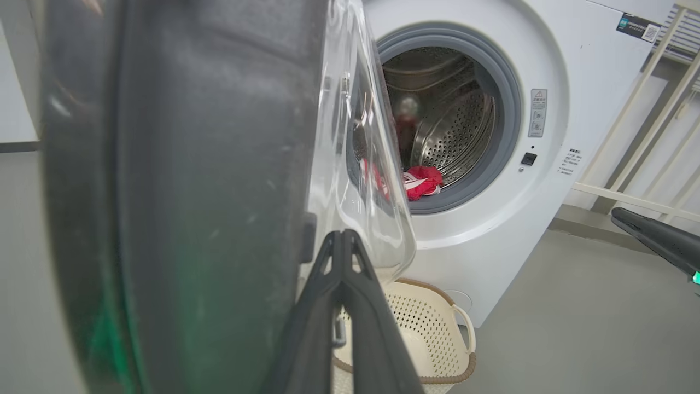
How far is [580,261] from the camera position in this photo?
988 mm

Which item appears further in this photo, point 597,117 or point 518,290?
point 518,290

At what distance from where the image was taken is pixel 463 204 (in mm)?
509

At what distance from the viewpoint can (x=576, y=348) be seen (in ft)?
2.142

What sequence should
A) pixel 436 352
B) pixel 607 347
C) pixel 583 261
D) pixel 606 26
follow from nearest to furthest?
pixel 606 26 < pixel 436 352 < pixel 607 347 < pixel 583 261

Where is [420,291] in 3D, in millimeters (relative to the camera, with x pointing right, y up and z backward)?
(154, -213, -565)

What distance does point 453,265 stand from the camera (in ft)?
1.779

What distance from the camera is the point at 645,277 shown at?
97.6 cm

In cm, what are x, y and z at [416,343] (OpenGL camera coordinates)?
(14.9, -32.9, -57.0)

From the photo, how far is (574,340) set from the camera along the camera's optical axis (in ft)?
2.204

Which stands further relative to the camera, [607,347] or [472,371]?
[607,347]

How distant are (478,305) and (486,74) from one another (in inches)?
18.28

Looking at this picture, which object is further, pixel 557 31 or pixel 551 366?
pixel 551 366

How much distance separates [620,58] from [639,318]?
91.1 centimetres

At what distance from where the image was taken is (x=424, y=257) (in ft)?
1.798

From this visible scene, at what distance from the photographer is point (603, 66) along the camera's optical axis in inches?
14.39

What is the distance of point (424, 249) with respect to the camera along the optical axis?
21.33 inches

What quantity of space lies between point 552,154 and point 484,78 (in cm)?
17.0

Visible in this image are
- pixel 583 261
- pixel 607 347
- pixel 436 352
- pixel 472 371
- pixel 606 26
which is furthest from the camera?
pixel 583 261

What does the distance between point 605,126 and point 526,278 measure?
2.056ft

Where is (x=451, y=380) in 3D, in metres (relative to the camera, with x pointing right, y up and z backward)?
(0.173, -0.314, -0.436)

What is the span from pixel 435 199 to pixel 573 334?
59.3cm

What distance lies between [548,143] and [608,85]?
110 mm
